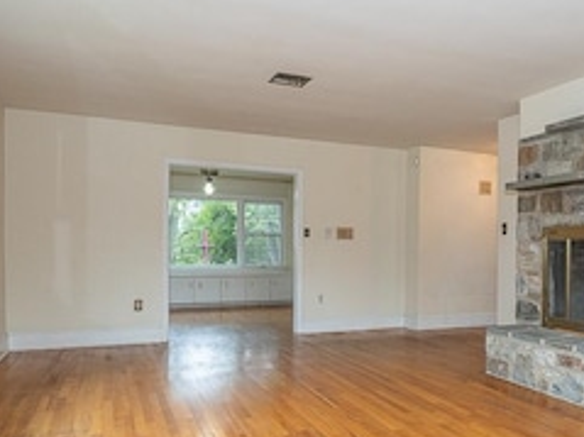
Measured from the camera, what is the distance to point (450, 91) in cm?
476

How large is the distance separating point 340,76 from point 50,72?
7.57 feet

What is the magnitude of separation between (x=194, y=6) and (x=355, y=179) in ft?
13.5

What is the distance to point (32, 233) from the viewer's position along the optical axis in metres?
6.32

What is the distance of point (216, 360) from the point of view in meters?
5.49

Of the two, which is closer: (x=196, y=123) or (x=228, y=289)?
(x=196, y=123)

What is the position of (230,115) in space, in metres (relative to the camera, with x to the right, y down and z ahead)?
(-0.53, -1.02, 6.02)

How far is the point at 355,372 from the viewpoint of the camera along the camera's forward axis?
476 cm

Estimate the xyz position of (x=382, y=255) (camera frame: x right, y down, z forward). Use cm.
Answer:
(129, 52, 730)

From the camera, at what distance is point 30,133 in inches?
250

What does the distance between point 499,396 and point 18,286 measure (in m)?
4.98

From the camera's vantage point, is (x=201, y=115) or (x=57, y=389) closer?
(x=57, y=389)

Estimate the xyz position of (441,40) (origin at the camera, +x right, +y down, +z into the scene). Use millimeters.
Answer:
(1026, -1158, 3639)

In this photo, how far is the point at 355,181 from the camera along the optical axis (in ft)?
23.8

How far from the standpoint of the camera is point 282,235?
34.4ft

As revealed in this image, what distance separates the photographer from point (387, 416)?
136 inches

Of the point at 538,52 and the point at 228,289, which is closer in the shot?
the point at 538,52

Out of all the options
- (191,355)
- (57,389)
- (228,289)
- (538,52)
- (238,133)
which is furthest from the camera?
(228,289)

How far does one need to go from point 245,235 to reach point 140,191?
12.8ft

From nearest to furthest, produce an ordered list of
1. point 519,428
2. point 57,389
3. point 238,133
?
point 519,428
point 57,389
point 238,133

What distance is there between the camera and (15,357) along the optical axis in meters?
5.83

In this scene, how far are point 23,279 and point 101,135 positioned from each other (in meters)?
1.71

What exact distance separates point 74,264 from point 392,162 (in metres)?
3.98
